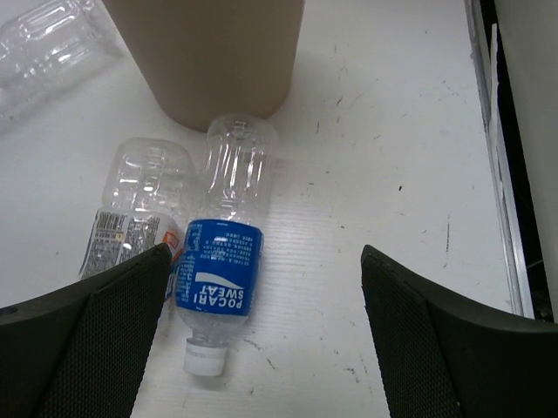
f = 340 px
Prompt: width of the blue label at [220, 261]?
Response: 0.061 meters

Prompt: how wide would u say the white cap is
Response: 0.029 meters

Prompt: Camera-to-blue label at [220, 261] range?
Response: 0.252 meters

